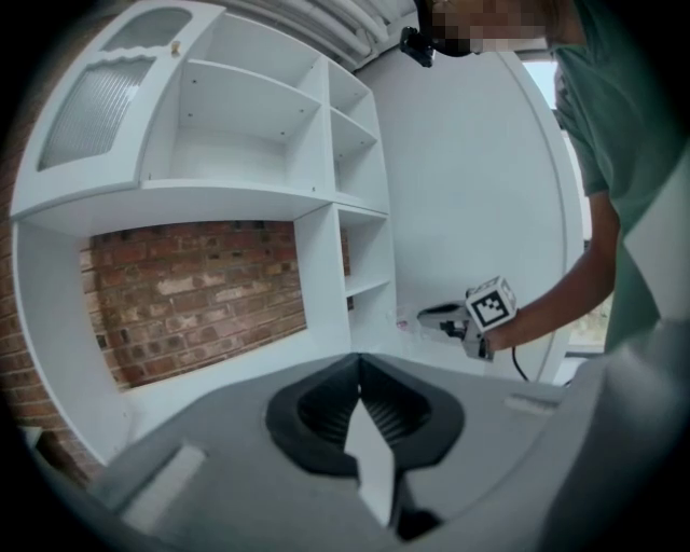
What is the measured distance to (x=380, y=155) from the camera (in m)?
0.57

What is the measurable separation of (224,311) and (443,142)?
1249mm

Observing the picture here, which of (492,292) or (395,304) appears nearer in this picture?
(492,292)

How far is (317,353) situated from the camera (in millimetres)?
587

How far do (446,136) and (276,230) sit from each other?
0.98m

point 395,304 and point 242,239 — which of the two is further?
point 395,304

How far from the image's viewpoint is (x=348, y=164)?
0.67 m

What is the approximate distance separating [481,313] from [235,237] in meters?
0.70

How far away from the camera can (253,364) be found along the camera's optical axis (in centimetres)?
45.4

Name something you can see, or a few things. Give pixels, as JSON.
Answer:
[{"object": "glass-fronted cabinet door", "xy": [102, 98]}]

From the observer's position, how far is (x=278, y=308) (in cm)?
61.4

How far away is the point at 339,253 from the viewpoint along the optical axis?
43.0cm

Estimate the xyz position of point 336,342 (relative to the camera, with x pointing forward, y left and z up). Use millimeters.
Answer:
(497, 43, -221)

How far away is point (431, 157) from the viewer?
716mm

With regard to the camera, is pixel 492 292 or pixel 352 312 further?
pixel 352 312

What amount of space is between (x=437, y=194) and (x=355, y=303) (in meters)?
0.71

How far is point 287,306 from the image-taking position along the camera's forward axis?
64.1cm

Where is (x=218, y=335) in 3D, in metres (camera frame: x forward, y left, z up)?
(0.443, 0.447, -0.212)
